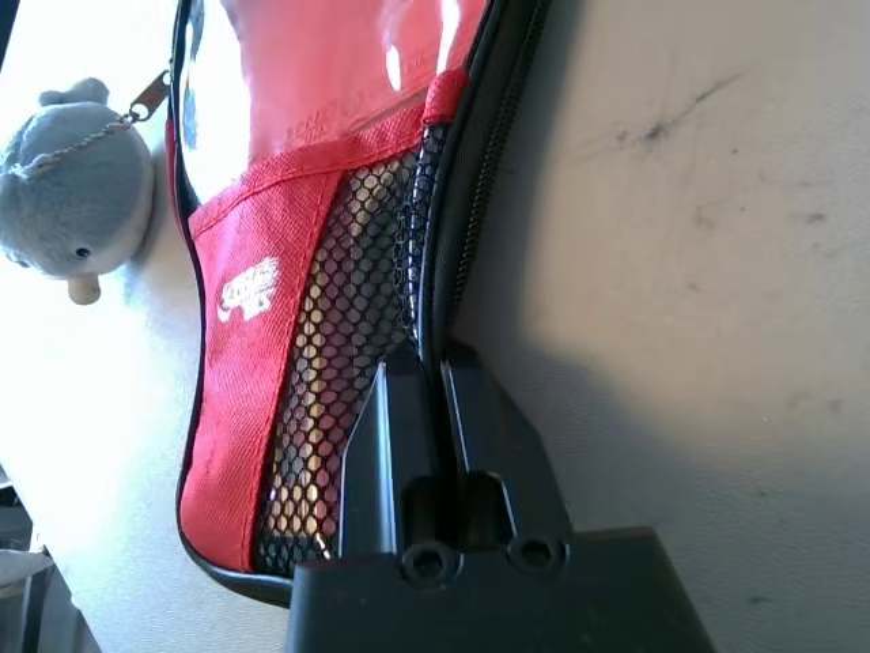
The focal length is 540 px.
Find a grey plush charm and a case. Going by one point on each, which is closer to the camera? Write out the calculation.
Grey plush charm: at (76, 189), depth ≈ 25.2 cm
Case: at (306, 231), depth ≈ 15.9 cm
Comparison: 15.9 < 25.2
Closer to the camera: case
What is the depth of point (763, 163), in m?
0.106
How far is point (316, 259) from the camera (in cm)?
15.3
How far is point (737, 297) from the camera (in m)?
0.106
